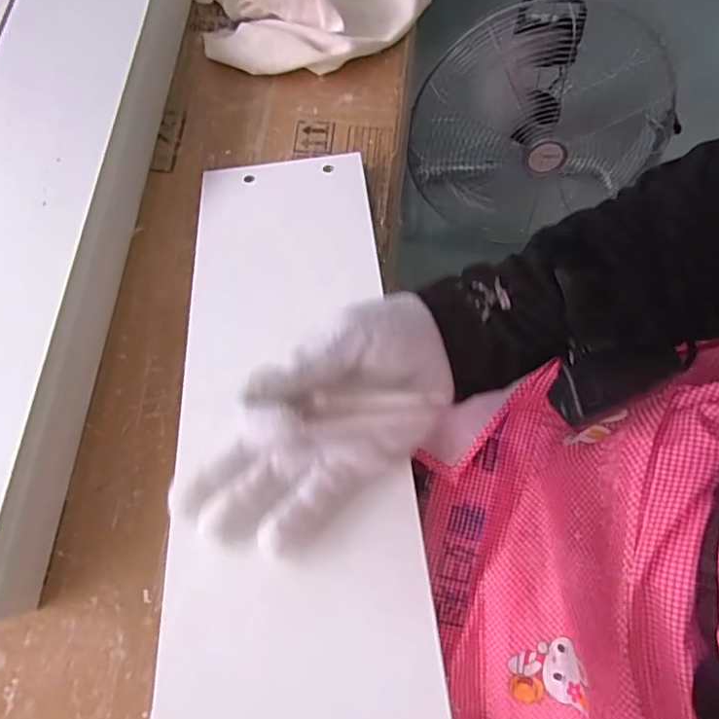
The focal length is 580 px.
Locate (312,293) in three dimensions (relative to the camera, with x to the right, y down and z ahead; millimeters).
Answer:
(-32, -47, 404)

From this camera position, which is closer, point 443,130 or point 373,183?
point 373,183

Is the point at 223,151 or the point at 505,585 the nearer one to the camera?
the point at 505,585

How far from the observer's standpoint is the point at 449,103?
101.4 centimetres

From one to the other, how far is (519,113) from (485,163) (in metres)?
0.229

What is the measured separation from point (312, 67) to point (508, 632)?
0.476 metres

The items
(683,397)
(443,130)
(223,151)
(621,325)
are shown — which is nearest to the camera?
(621,325)

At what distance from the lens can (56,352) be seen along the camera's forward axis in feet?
1.324

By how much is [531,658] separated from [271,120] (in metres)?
0.463

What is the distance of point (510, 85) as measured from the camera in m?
0.965

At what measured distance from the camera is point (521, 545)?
1.341 ft

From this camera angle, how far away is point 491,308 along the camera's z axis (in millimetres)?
310

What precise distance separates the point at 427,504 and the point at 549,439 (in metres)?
0.103

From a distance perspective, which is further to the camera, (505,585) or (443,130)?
(443,130)

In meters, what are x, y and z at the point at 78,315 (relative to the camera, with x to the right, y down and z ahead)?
(-0.197, -0.032, 0.414)

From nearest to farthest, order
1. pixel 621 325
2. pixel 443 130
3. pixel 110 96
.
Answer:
pixel 621 325 → pixel 110 96 → pixel 443 130

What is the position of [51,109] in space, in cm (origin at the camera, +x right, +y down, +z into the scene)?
(-23.2, -18.9, 43.6)

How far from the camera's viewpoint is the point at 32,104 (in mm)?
436

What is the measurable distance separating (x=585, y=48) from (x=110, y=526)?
1.076m

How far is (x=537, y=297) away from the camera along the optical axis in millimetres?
308

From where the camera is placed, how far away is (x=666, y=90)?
97.8 cm

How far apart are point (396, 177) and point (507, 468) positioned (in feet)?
0.827

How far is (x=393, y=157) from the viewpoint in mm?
481
